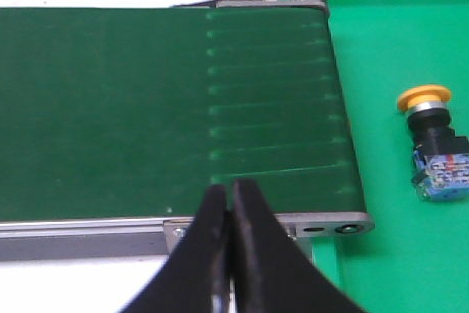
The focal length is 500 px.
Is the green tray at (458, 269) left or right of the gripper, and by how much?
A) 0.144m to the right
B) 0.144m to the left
A) 0.144m to the right
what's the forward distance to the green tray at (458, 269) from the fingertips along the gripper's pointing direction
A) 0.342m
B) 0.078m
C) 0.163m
C) 0.163m
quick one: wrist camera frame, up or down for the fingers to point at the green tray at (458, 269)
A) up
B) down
B) down
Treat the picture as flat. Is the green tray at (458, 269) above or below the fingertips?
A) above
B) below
B) below
